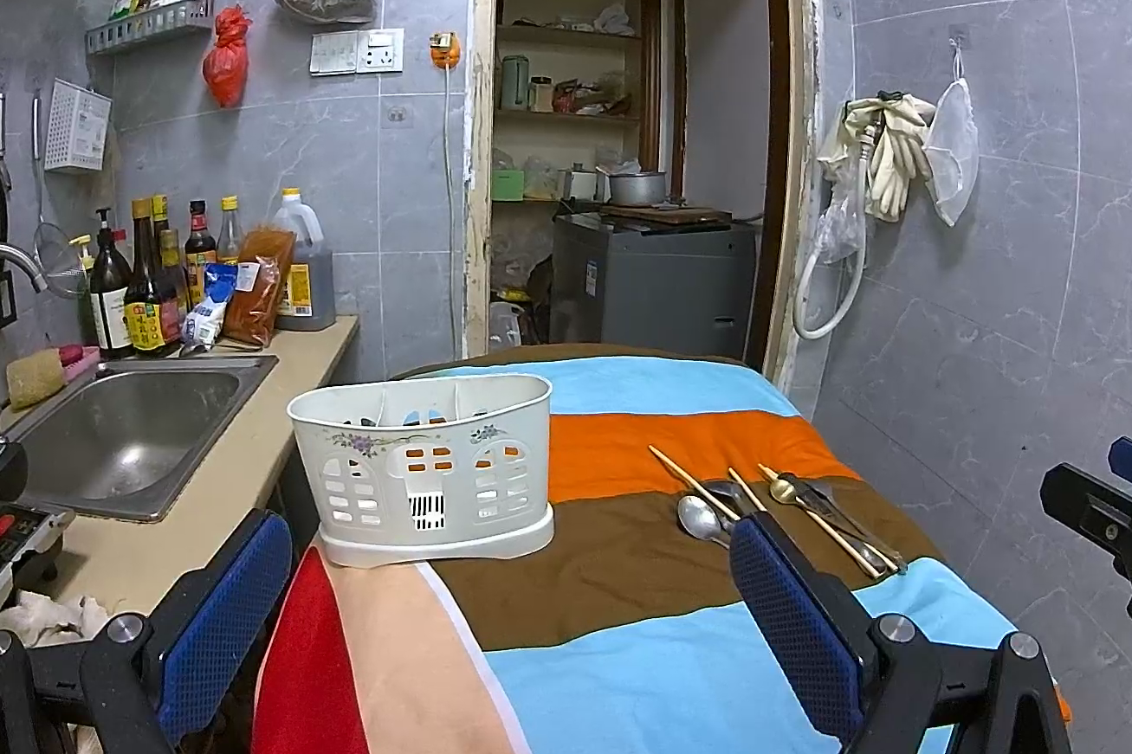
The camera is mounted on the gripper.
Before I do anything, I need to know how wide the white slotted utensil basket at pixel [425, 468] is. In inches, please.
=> 6.9 inches
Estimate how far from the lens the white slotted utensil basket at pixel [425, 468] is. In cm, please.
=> 35.2 centimetres
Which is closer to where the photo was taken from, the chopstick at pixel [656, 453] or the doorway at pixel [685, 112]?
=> the chopstick
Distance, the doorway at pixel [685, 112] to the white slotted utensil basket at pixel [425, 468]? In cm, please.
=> 205.2 centimetres
